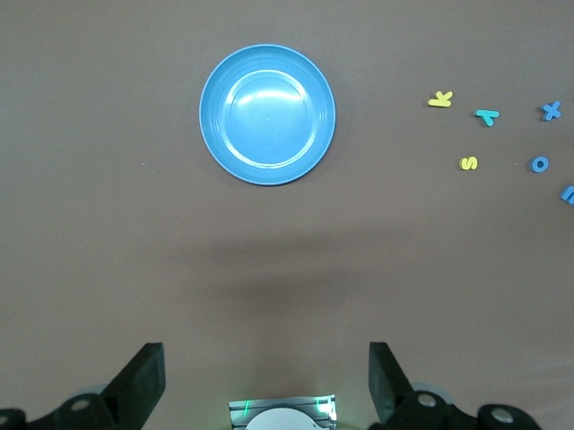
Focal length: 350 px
- Estimate the distance between the camera and the spot at pixel column 155, row 317.
A: 1.35 m
B: 0.89 m
C: 0.58 m
- C
- distance camera the blue plate located at column 268, row 115
A: 0.32 m
B: 0.52 m
- B
- Which is nearest the camera out of the spot at pixel column 478, row 305 and the spot at pixel column 420, row 54?
A: the spot at pixel column 420, row 54
B: the spot at pixel column 478, row 305
- A
- Give the depth of the spot at pixel column 526, row 89 relative to the camera.
A: 0.52 m
B: 0.27 m
- A
